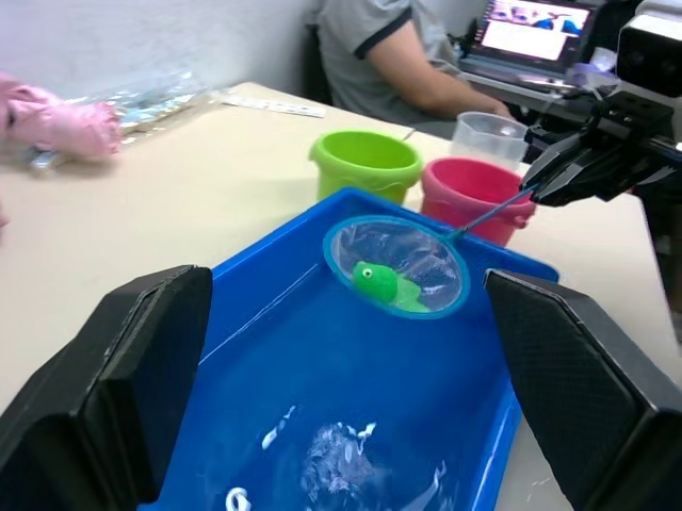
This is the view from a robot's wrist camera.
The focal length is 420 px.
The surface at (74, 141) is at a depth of 46.9 cm.
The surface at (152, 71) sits 67.7 cm from the camera.
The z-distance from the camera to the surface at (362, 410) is 25.8 cm.
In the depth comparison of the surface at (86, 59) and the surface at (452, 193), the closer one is the surface at (452, 193).
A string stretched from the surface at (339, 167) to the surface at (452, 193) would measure 10.9 cm.
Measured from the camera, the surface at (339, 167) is 39.2 cm away.
